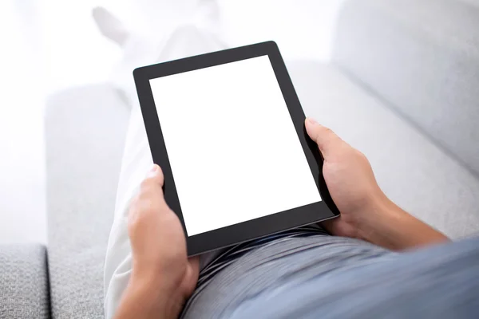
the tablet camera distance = 73.4 cm
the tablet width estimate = 19.5 cm
